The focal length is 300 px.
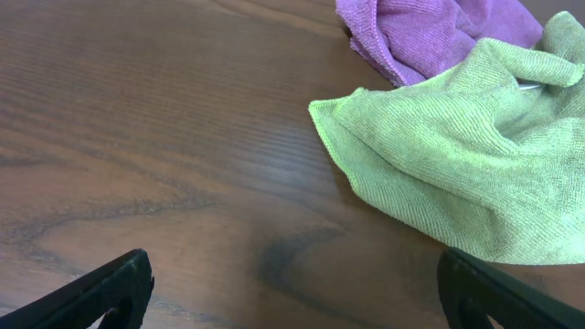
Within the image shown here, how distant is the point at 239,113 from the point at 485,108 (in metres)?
0.163

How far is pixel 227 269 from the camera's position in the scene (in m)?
0.171

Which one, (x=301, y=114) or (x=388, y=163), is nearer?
(x=388, y=163)

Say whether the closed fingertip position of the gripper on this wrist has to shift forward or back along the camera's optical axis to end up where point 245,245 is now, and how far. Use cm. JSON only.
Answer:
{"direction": "forward", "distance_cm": 8.4}

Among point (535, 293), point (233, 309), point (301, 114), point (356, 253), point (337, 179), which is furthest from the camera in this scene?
point (301, 114)

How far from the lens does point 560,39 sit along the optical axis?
0.747ft

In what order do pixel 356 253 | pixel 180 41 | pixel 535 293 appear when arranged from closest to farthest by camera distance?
pixel 535 293 → pixel 356 253 → pixel 180 41

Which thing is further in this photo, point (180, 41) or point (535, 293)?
point (180, 41)

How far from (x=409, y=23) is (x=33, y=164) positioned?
289 mm

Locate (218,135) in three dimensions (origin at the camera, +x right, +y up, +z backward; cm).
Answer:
(-5.1, 2.0, -21.2)

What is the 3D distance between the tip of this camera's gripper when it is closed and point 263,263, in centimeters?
8.5

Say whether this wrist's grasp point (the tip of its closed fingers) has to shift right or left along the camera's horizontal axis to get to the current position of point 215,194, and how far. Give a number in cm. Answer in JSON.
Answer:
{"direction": "left", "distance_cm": 4.8}

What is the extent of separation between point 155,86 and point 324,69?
0.137 m

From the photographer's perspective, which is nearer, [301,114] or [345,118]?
[345,118]

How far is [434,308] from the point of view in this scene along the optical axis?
17.5 cm

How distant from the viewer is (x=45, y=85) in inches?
8.44

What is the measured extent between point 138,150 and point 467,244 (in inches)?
8.82

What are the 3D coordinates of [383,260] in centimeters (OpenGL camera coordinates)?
(5.8, -6.1, -18.4)

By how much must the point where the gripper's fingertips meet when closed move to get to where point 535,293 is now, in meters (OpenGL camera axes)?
(0.056, 0.005, 0.028)

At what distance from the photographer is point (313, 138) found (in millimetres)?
221

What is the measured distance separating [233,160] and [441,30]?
7.50 inches

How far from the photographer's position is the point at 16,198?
0.175 m

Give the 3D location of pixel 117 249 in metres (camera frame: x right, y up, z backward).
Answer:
(-0.099, -0.049, -0.169)

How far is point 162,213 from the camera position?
18.2cm

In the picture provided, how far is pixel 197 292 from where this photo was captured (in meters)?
0.164

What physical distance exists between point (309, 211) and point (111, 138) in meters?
0.143

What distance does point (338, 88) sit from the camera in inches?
9.76
